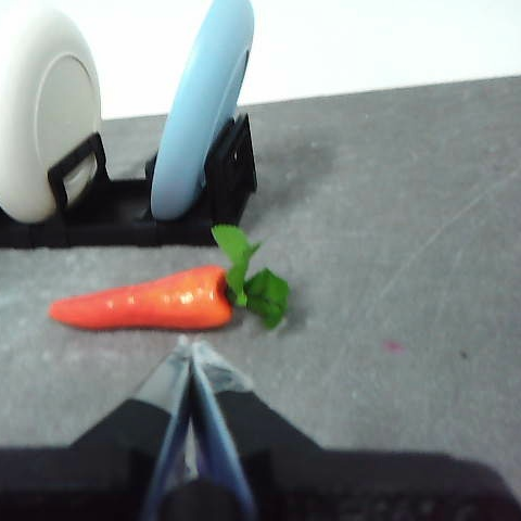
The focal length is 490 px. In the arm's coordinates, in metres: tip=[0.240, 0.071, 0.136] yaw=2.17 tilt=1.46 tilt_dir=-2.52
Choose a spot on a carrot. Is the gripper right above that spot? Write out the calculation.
Carrot: pixel (145, 305)
Going straight down, the gripper lands: below the image
Offset right in the image ≈ -0.045 m
Offset up in the image ≈ 0.170 m
Image right, in the arm's axes = (cos(yaw), sin(yaw)) = (cos(2.17), sin(2.17)) = (-0.564, 0.826)
Image up, in the arm's axes = (-sin(yaw), cos(yaw)) = (-0.826, -0.564)
Move = offset right × image right + offset up × image up = -0.045 × (-0.564, 0.826) + 0.170 × (-0.826, -0.564) = (-0.115, -0.133) m
New position = tip + move = (0.240, 0.071) + (-0.115, -0.133) = (0.125, -0.062) m
Length of the move = √((-0.115)² + (-0.133)²) = 0.176 m
Lined up (within 0.02 m)? 0.176 ≥ 0.02, so no
